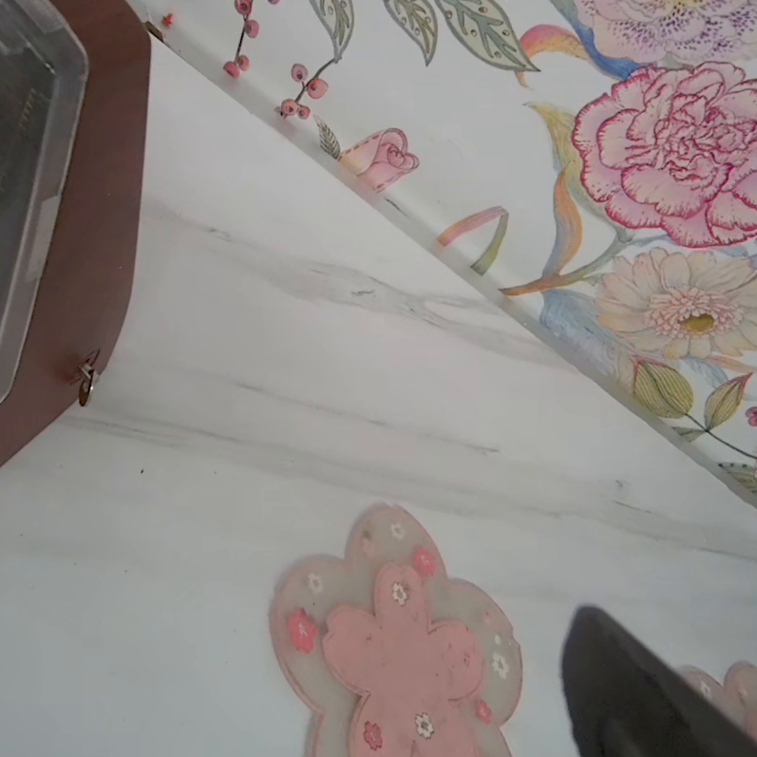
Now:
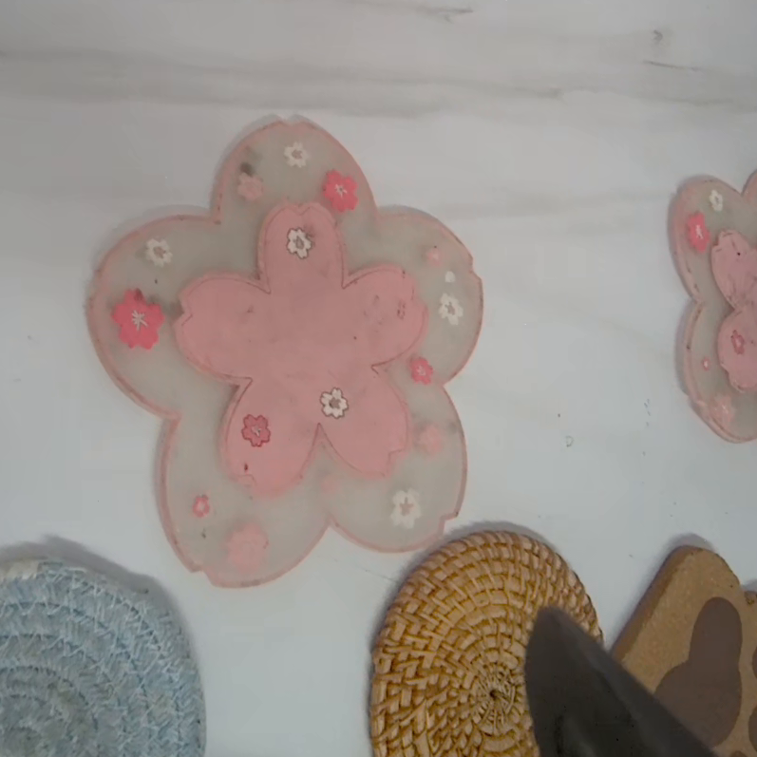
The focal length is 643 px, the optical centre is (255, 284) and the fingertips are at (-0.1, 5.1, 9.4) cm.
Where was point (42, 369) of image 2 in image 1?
[240, 655]
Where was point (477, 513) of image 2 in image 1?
out of view
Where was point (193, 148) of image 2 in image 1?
[335, 515]
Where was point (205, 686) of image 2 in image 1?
out of view
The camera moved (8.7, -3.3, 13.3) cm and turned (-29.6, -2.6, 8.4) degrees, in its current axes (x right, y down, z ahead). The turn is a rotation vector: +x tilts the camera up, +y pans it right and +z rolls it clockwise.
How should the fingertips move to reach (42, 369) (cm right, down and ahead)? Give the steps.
Match in image 1: (240, 655)
Lens distortion: small
With the camera's turn undone = (240, 655) rotated by (29.6, 2.6, -8.4) degrees = (294, 286)
Shift in x = 294 − 42 = 252 px
Pixels from centre = 294 − 255 = 39 px
Depth = (focal length × move right − pixels from centre × move ahead) / shift = (643 × 8.7 − 39 × 13.3) / 252 = (5594.1 − 518.7) / 252 = 5075.4 / 252 = 20.1 cm
Right of the camera ≈ -6.7 cm
Down from the camera ≈ 2.5 cm
Offset = (right, down, depth) − fingertips = (-6.7, 2.5, 20.1) − (-0.1, 5.1, 9.4) = (-6.6, -2.6, 10.7) cm
Between the fingers? no
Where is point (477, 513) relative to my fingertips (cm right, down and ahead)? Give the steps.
Match in image 1: out of view, so can't triangulate
Depth ≈ 25.0 cm
Right of the camera ≈ 8.7 cm
Down from the camera ≈ 8.3 cm
Offset = (right, down, depth) − fingertips = (8.7, 8.3, 25.0) − (-0.1, 5.1, 9.4) = (8.8, 3.2, 15.6) cm
Between the fingers? no
